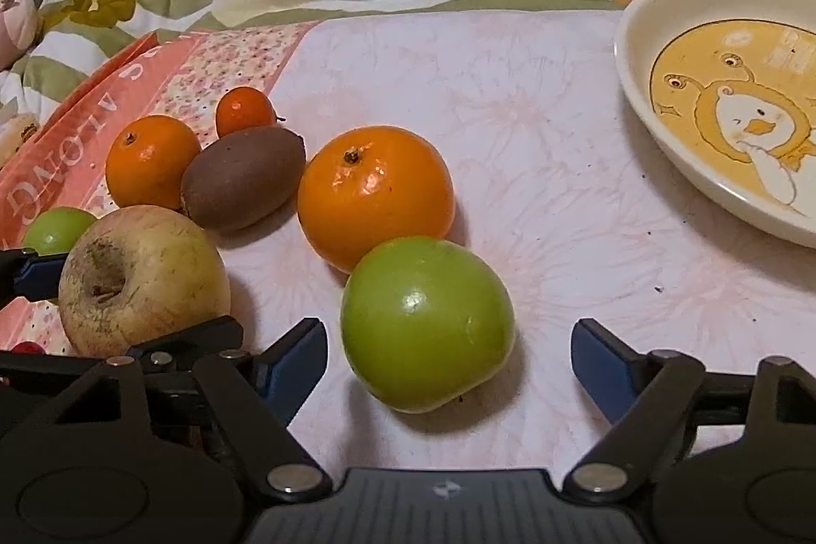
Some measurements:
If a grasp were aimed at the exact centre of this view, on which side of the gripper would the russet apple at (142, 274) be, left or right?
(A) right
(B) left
B

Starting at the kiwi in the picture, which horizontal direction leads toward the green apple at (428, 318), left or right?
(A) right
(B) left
A

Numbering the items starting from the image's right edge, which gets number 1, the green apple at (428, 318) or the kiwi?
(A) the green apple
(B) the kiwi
A

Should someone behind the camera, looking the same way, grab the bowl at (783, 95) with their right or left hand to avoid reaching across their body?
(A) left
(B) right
B

